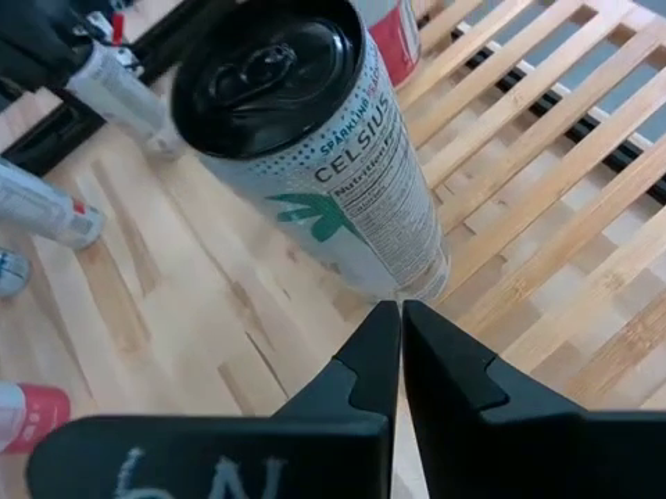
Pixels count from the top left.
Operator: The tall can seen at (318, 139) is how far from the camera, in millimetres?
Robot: ~107 mm
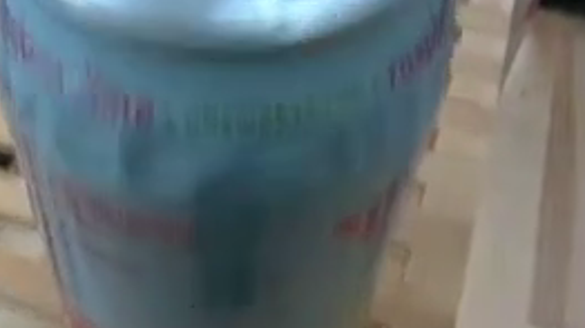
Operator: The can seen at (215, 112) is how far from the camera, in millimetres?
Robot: ~87 mm
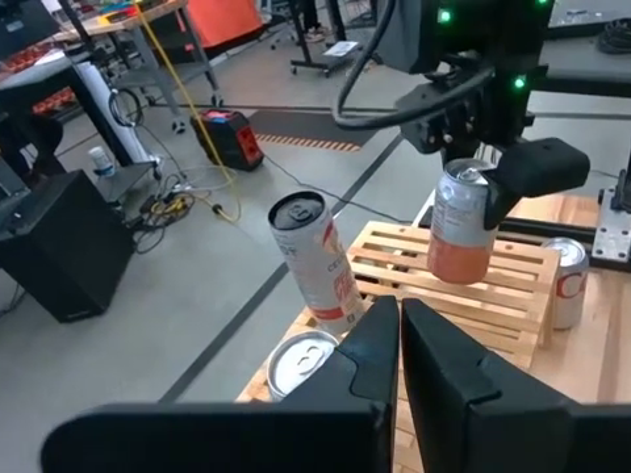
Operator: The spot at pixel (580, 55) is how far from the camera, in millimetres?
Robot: ~876 mm
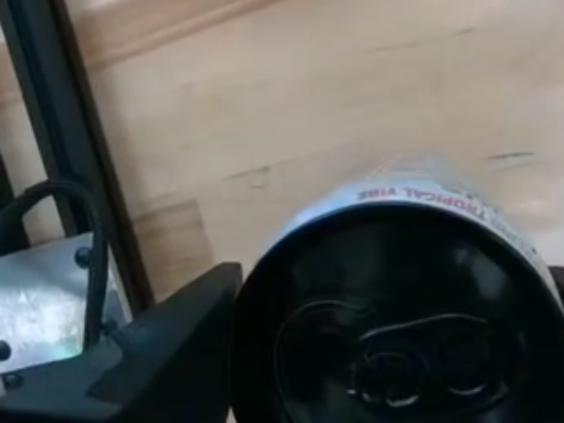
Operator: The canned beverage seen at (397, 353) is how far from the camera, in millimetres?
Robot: ~86 mm
